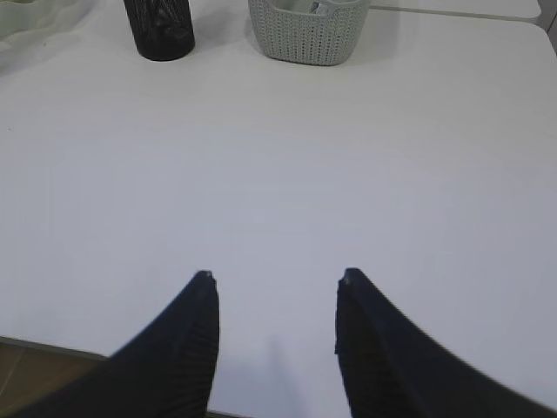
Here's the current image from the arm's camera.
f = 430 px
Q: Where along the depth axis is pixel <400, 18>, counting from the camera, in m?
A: 0.641 meters
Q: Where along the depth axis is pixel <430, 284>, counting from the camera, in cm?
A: 36.6 centimeters
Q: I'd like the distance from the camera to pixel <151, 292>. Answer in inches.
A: 14.2 inches
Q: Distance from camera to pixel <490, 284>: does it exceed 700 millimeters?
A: No
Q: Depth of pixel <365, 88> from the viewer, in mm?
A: 536 millimeters
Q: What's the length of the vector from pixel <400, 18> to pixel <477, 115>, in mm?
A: 223 millimeters
